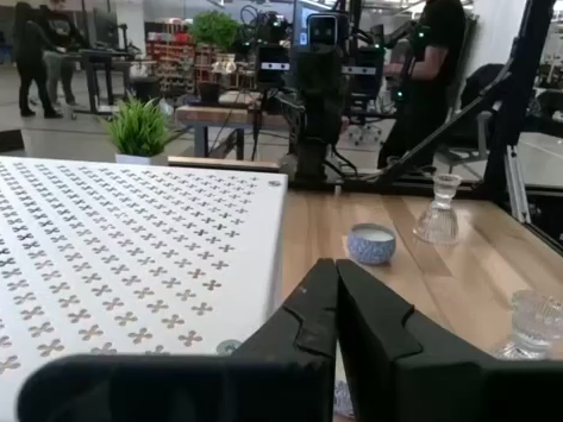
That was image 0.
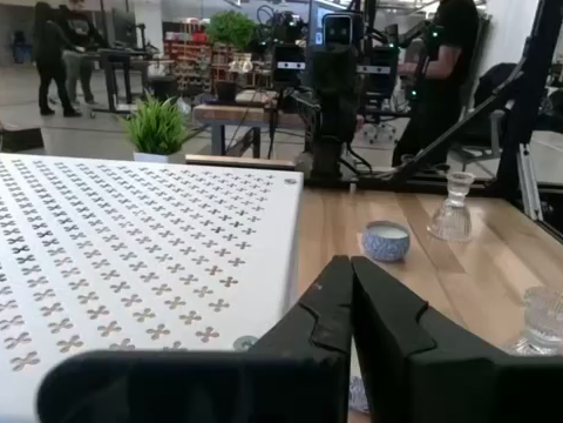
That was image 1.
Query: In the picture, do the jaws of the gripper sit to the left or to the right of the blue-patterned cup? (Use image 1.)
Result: left
